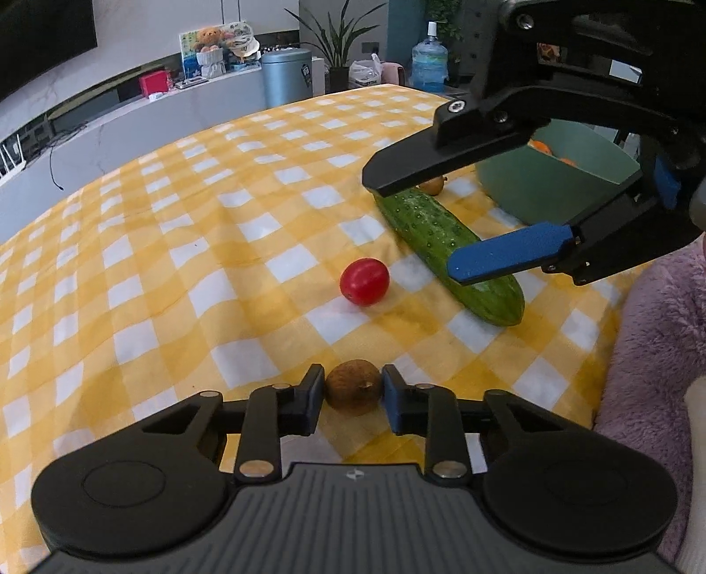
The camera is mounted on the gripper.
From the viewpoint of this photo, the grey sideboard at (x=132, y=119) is 1.08 m away.
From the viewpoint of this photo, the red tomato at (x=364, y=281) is 0.19 m away.
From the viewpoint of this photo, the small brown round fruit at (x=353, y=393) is 0.14 m away.
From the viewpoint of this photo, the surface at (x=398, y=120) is 0.43 m away.
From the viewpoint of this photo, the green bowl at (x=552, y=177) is 0.20 m away.
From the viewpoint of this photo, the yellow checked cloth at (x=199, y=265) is 0.22 m away.
